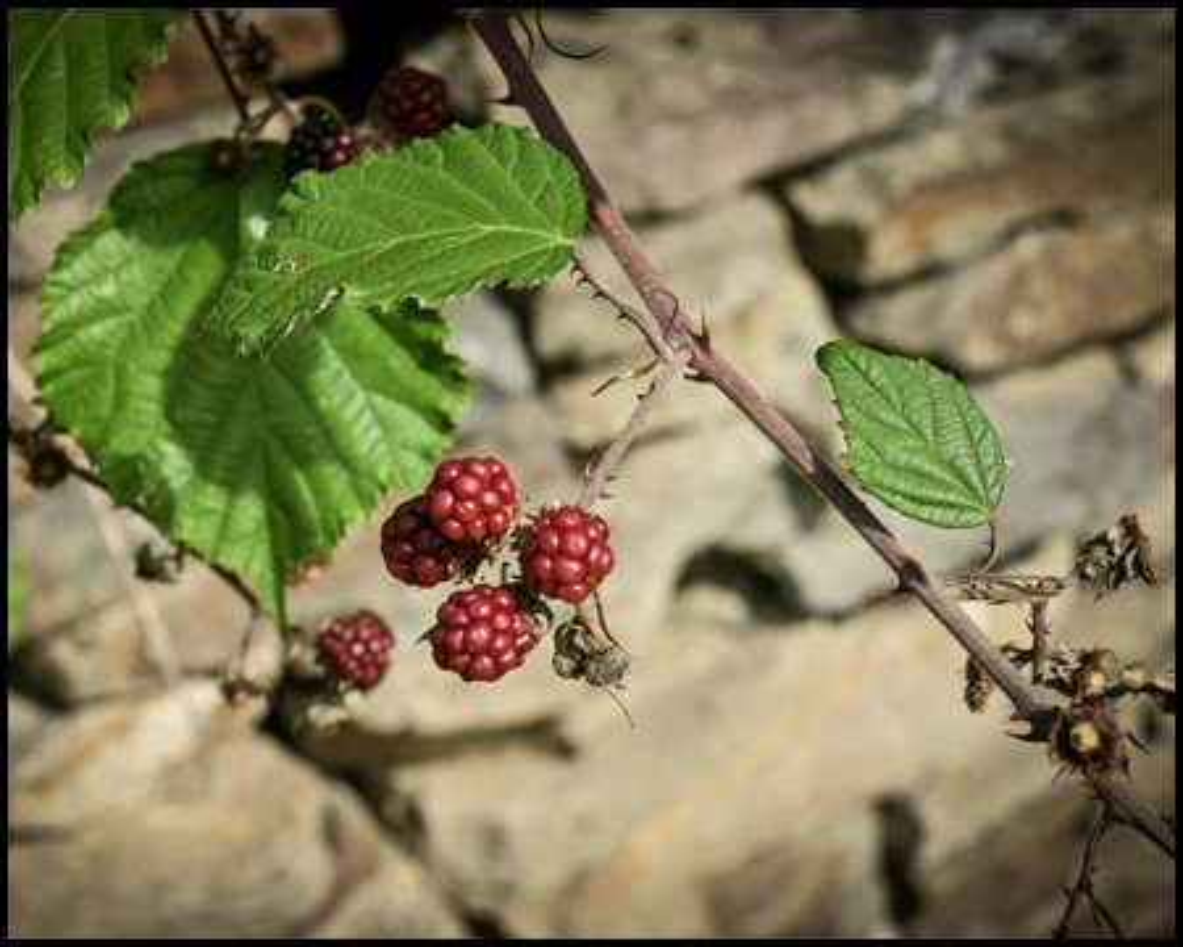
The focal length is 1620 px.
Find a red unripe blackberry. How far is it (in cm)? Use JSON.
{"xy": [482, 635], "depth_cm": 23.4}
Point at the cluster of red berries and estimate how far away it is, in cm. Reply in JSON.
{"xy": [479, 537], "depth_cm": 24.1}
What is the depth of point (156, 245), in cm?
30.7
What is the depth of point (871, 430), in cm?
26.1
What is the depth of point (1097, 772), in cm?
22.6
